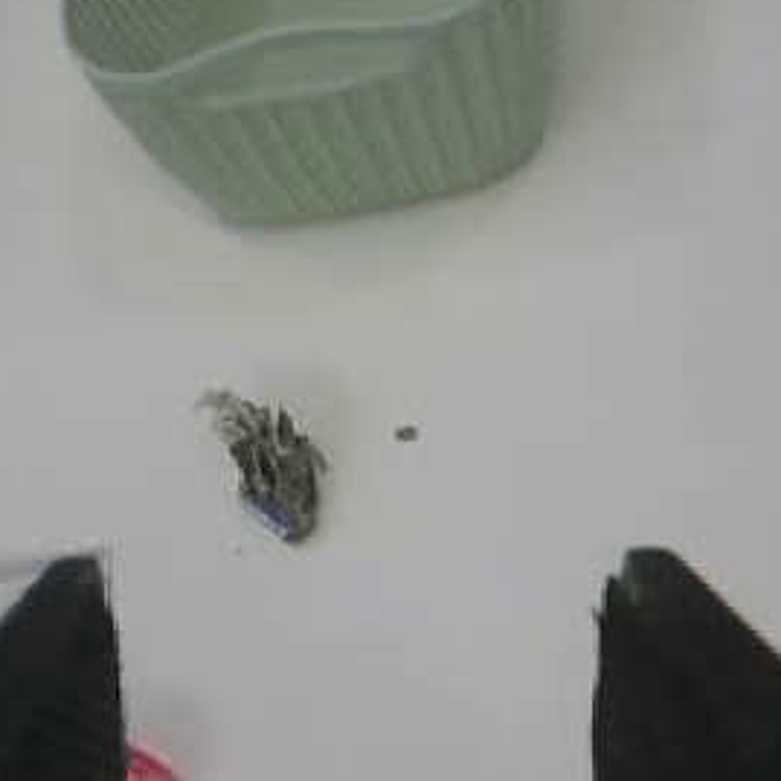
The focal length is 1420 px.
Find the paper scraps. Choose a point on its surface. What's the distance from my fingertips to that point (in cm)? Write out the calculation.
Where the fingertips would meet: pixel (350, 596), depth ≈ 12.1 cm
Paper scraps: pixel (265, 465), depth ≈ 41.3 cm
Ahead = object depth - fingertip depth = 41.3 - 12.1 = 29.2 cm
Right of the fingertips ≈ -2.7 cm
Down from the fingertips ≈ 2.4 cm
Distance = √(ahead² + right² + down²) = √(29.2² + (-2.7)² + 2.4²) = 29.4 cm
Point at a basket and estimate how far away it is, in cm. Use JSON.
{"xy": [358, 123], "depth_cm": 42.4}
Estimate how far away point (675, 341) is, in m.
0.419
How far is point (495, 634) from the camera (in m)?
0.382
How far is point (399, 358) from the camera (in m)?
0.441
